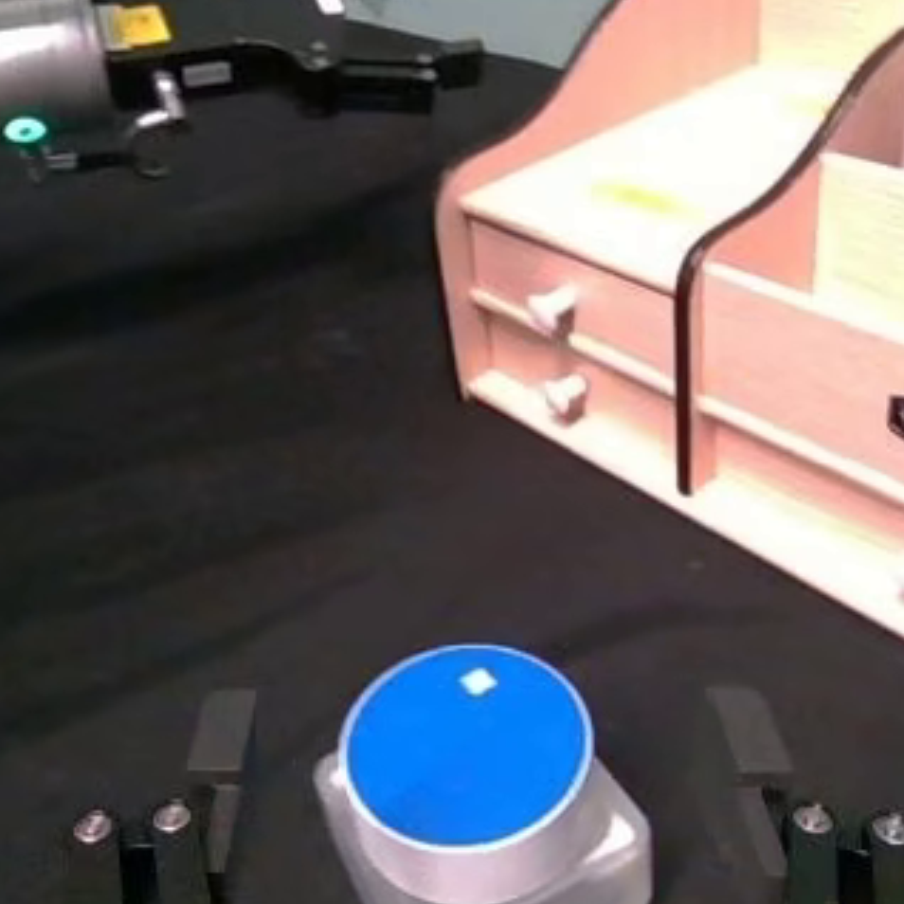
Question: Estimate the blue lid at (473, 740)'s real width, not how big it looks in the image. [inches]
Answer: approx. 2.1in

Question: What distance is the blue lid at (473, 740) from the camera at? [inches]
Answer: approx. 9.4in

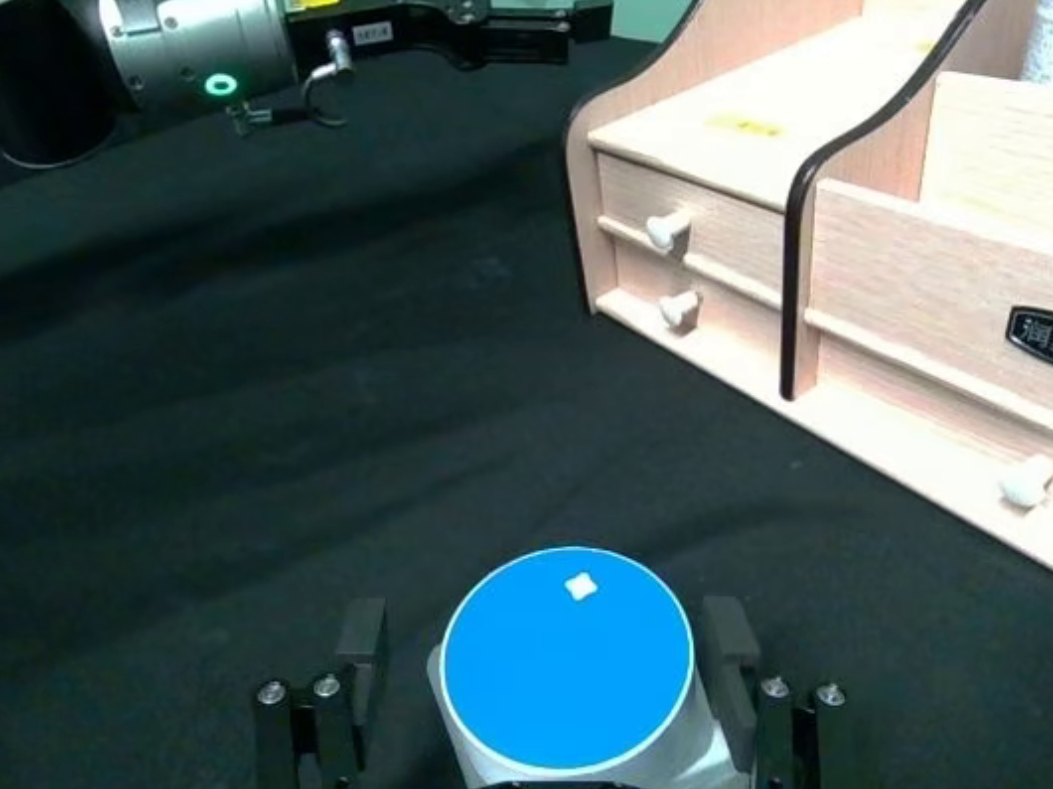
Question: What distance is the blue lid at (567, 652) from the camera at? [inches]
Answer: approx. 5.8in

